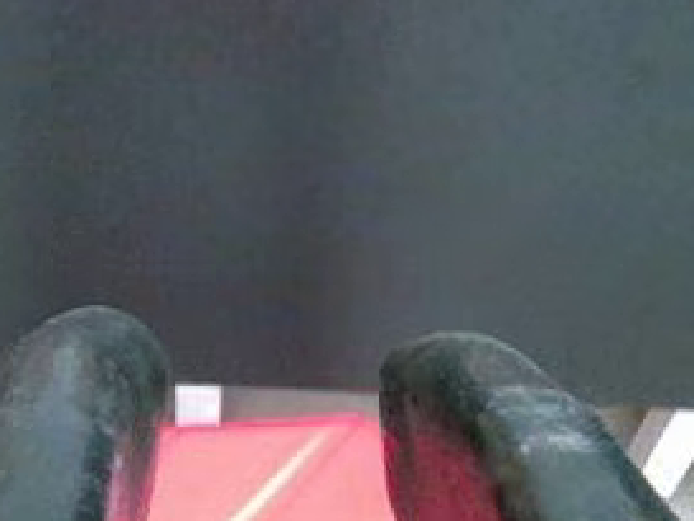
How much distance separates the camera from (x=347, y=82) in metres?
0.505

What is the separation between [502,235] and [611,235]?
2.33 inches

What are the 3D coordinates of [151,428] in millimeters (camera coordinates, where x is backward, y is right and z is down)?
(-85, -17, 14)

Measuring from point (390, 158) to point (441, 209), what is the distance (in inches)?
1.78

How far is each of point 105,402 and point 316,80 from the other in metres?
0.439

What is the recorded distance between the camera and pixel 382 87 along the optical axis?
0.508 m

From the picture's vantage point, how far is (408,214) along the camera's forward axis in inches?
22.15

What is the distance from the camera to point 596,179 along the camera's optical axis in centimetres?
55.4

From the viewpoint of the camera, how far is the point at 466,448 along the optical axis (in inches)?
2.98

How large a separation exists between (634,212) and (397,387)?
0.499 metres

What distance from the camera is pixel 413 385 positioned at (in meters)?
0.091

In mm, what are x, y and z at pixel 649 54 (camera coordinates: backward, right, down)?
(-507, 138, -94)

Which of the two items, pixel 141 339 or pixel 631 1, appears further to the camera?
pixel 631 1

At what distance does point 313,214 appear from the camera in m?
0.558

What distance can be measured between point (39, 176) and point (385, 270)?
0.198 meters

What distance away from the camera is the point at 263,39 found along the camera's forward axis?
1.594 feet

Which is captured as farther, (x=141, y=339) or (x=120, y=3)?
(x=120, y=3)

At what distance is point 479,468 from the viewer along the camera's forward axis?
0.238 feet

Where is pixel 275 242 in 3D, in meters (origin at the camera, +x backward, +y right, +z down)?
(-0.570, -0.041, -0.009)

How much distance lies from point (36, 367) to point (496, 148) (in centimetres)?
47.5
